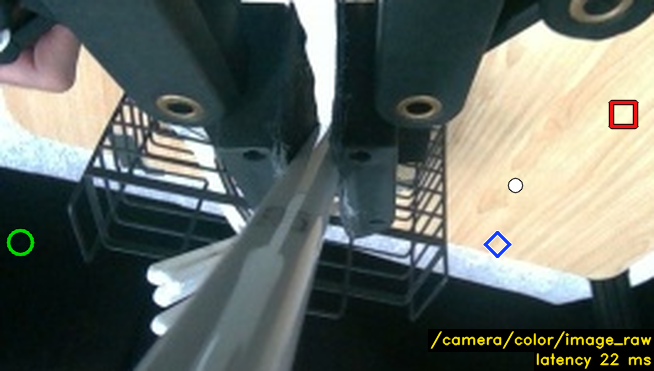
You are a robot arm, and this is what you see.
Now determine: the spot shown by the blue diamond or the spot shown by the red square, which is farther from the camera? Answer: I'd go with the spot shown by the blue diamond.
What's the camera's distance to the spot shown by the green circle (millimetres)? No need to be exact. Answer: About 1261mm from the camera.
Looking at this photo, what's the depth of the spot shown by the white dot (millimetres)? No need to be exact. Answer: Roughly 452mm from the viewpoint.
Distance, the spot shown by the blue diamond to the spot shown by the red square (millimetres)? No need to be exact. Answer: 196mm or so.
